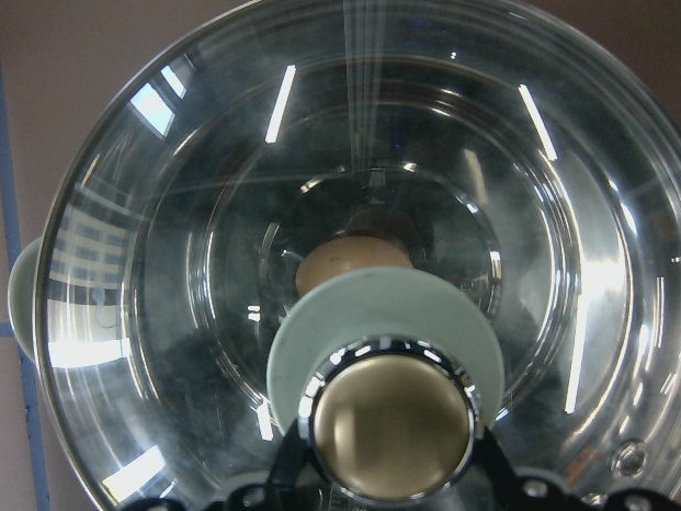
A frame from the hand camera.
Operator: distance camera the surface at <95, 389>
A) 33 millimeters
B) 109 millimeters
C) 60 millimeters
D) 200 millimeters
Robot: D
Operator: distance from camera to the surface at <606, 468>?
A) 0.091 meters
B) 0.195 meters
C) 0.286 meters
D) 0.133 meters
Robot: B
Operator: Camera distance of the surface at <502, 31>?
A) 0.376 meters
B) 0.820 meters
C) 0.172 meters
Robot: C
